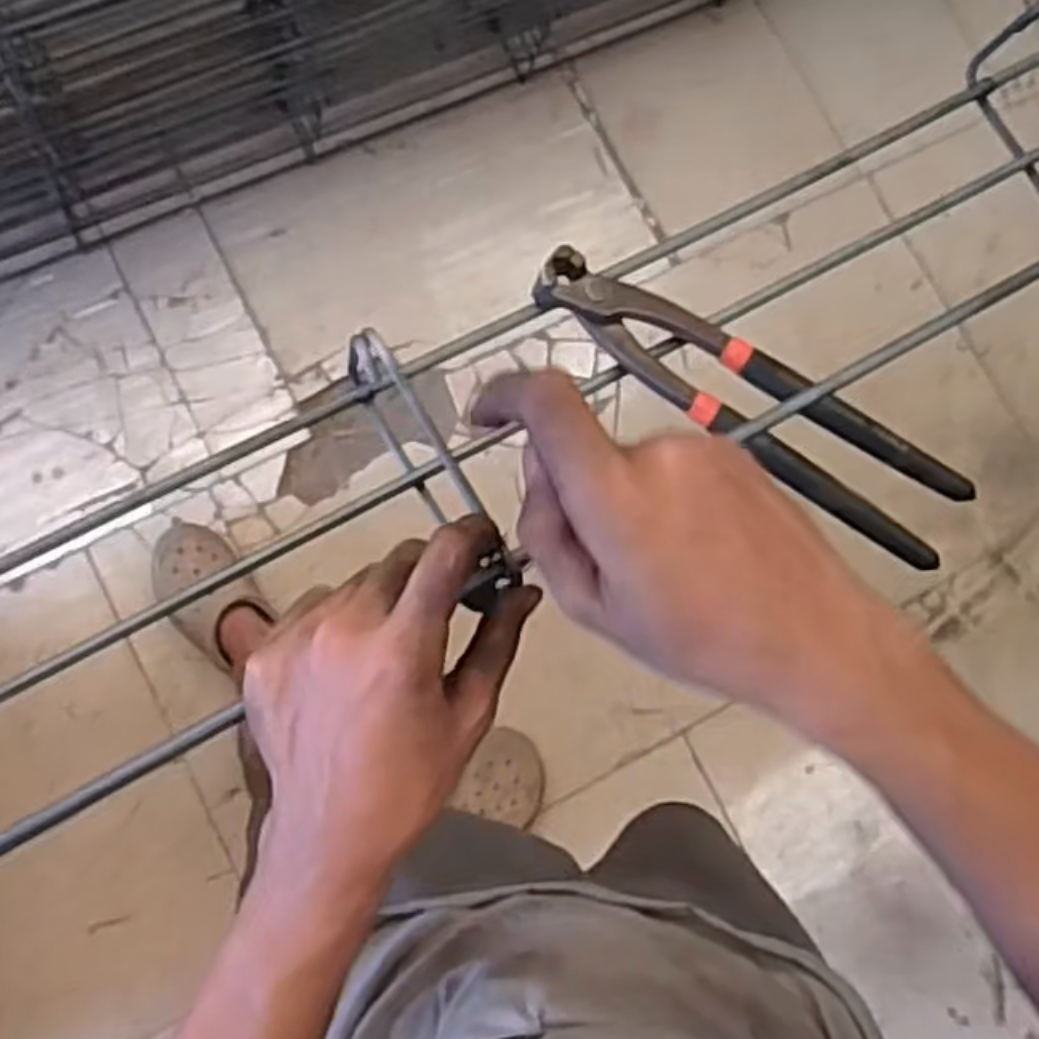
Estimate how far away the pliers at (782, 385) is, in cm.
48.2
